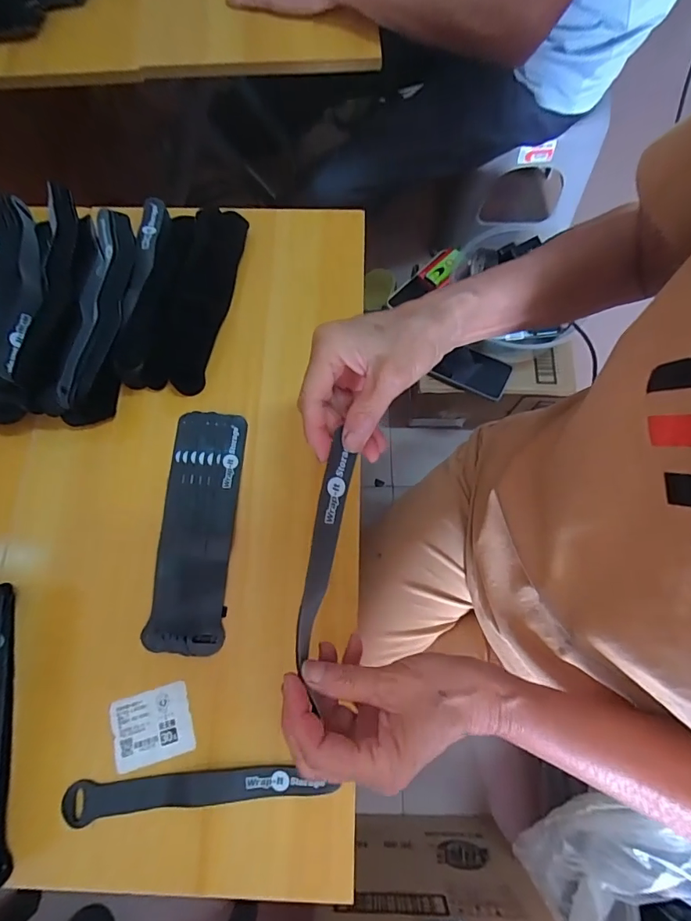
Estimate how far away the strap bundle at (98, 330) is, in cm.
40.4
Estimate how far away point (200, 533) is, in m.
0.37
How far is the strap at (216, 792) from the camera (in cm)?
31.4
